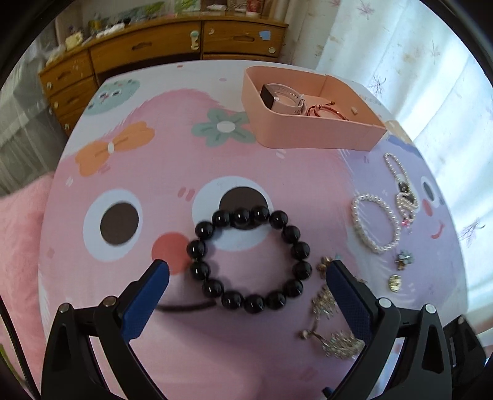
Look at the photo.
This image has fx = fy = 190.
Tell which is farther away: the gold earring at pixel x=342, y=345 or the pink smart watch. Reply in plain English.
In terms of distance to the camera, between the gold earring at pixel x=342, y=345 and the pink smart watch the larger belongs to the pink smart watch.
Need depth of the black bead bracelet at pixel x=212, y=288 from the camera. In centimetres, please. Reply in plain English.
The black bead bracelet at pixel x=212, y=288 appears at a camera distance of 11.9 cm.
